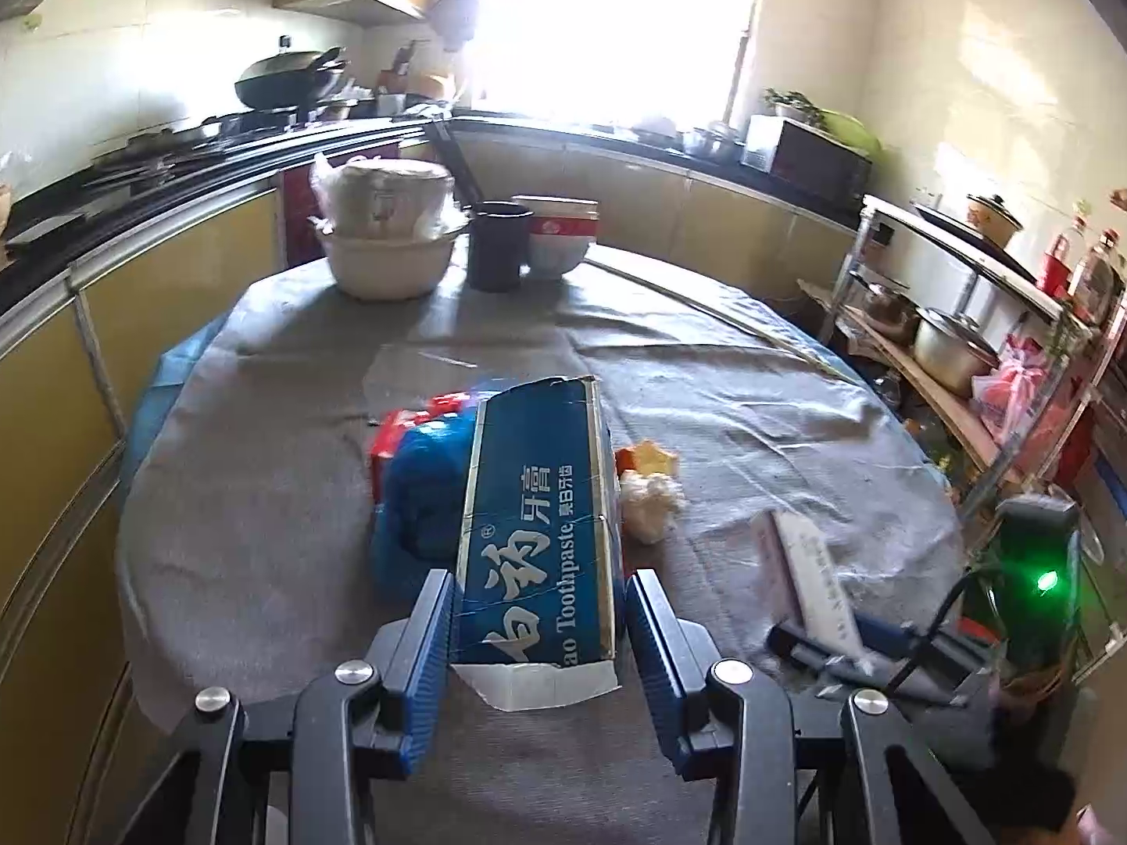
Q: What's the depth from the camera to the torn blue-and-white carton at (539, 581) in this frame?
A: It's roughly 10.7 centimeters from the lens.
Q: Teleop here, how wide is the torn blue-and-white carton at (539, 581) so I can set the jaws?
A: Something like 3.9 centimeters.
